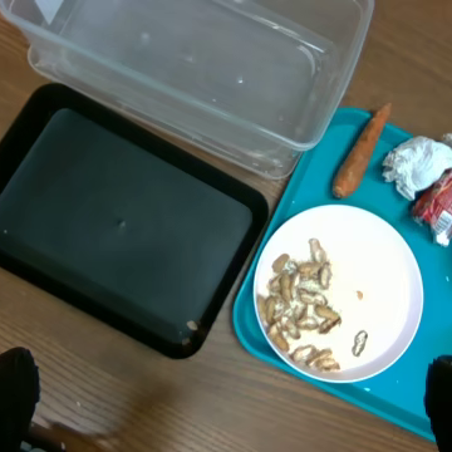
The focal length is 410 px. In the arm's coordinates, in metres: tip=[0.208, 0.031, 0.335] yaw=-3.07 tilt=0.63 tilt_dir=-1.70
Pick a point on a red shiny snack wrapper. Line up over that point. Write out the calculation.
Red shiny snack wrapper: at (442, 205)
Where the gripper would land: (185, 310)
Offset right in the image: about 0.281 m
Offset up in the image: about 0.116 m
Image right, in the arm's axes = (cos(yaw), sin(yaw)) = (cos(-3.07), sin(-3.07)) = (-0.997, -0.072)
Image up, in the arm's axes = (-sin(yaw), cos(yaw)) = (0.072, -0.997)
Move = offset right * image right + offset up * image up = 0.281 * (-0.997, -0.072) + 0.116 * (0.072, -0.997) = (-0.272, -0.136) m
New position = tip + move = (0.208, 0.031) + (-0.272, -0.136) = (-0.064, -0.105) m
Length of the move = sqrt((-0.272)^2 + (-0.136)^2) = 0.304 m
Lined up before moving (within 0.02 m)? 0.304 >= 0.02, so no
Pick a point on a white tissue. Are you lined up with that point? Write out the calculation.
White tissue: at (423, 157)
Where the gripper would land: (185, 310)
Offset right in the image: about 0.254 m
Offset up in the image: about 0.166 m
Image right, in the arm's axes = (cos(yaw), sin(yaw)) = (cos(-3.07), sin(-3.07)) = (-0.997, -0.072)
Image up, in the arm's axes = (-sin(yaw), cos(yaw)) = (0.072, -0.997)
Move = offset right * image right + offset up * image up = 0.254 * (-0.997, -0.072) + 0.166 * (0.072, -0.997) = (-0.241, -0.184) m
New position = tip + move = (0.208, 0.031) + (-0.241, -0.184) = (-0.033, -0.153) m
Length of the move = sqrt((-0.241)^2 + (-0.184)^2) = 0.303 m
Lined up (within 0.02 m)? 0.303 >= 0.02, so no
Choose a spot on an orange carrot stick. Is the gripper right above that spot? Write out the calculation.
Orange carrot stick: at (353, 168)
Where the gripper would land: (185, 310)
Offset right in the image: about 0.177 m
Offset up in the image: about 0.154 m
Image right, in the arm's axes = (cos(yaw), sin(yaw)) = (cos(-3.07), sin(-3.07)) = (-0.997, -0.072)
Image up, in the arm's axes = (-sin(yaw), cos(yaw)) = (0.072, -0.997)
Move = offset right * image right + offset up * image up = 0.177 * (-0.997, -0.072) + 0.154 * (0.072, -0.997) = (-0.165, -0.166) m
New position = tip + move = (0.208, 0.031) + (-0.165, -0.166) = (0.043, -0.135) m
Length of the move = sqrt((-0.165)^2 + (-0.166)^2) = 0.234 m
Lined up (within 0.02 m)? 0.234 >= 0.02, so no
